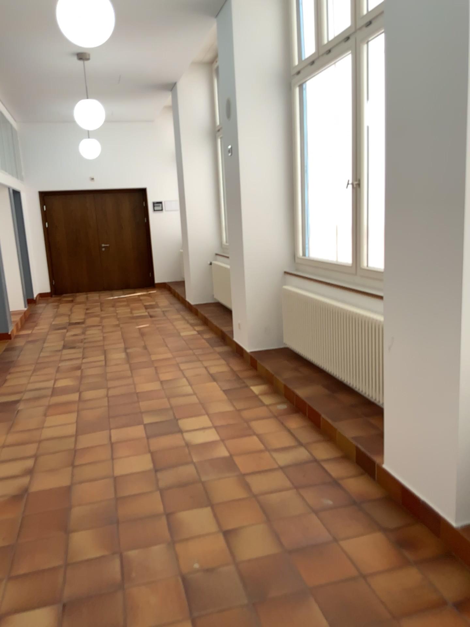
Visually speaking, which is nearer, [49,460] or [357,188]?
[49,460]

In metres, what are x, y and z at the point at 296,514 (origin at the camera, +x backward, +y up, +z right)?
(-2.65, -1.06, 0.32)

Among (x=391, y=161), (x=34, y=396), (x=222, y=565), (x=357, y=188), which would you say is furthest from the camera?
(x=34, y=396)

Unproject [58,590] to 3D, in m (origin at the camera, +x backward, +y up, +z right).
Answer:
(-2.20, -1.20, -0.74)

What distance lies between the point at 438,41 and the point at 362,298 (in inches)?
79.6

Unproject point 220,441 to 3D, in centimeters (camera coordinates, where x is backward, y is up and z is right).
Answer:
(-353, -91, -9)

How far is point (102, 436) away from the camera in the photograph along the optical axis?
12.1 ft

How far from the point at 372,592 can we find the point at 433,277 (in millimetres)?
1352

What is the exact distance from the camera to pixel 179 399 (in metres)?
4.36

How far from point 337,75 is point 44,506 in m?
3.78

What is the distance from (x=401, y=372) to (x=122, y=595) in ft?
5.42

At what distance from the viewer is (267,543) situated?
2434 millimetres

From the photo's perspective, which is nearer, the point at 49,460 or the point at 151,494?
the point at 151,494

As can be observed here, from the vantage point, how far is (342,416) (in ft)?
11.9

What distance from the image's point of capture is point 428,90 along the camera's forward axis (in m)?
2.21

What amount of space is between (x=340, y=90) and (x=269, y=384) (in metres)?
2.54

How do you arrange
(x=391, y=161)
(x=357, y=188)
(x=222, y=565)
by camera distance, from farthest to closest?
(x=357, y=188)
(x=391, y=161)
(x=222, y=565)

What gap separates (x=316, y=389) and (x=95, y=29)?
3026mm

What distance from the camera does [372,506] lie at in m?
2.69

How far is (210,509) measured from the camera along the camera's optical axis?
272 centimetres

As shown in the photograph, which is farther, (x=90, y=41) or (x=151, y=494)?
(x=90, y=41)

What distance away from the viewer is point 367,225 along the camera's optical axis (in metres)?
4.01

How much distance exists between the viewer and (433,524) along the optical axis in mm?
2475
